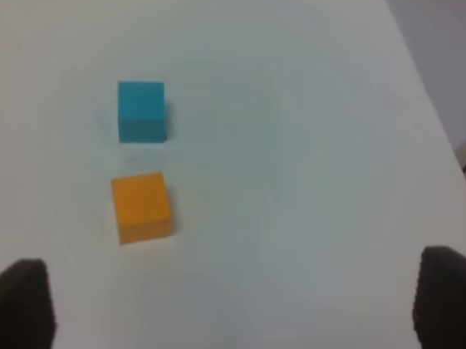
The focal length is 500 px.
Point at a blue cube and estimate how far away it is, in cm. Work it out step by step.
Location: (140, 99)
Opposite edges: (142, 81), (142, 142)
Span in the image = 142 - 81 = 61 px
True span ~ 5.4 cm
Depth = focal length * true span / span in the image = 500 * 5.4 / 61 = 44.3 cm
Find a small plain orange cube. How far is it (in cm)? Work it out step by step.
Location: (140, 195)
Opposite edges: (137, 175), (147, 239)
Span in the image = sqrt((147 - 137)**2 + (239 - 175)**2) = 65 px
True span ~ 5.2 cm
Depth = focal length * true span / span in the image = 500 * 5.2 / 65 = 40.0 cm
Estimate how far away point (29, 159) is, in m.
0.436
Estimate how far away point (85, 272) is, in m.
0.388
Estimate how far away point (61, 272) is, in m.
0.387
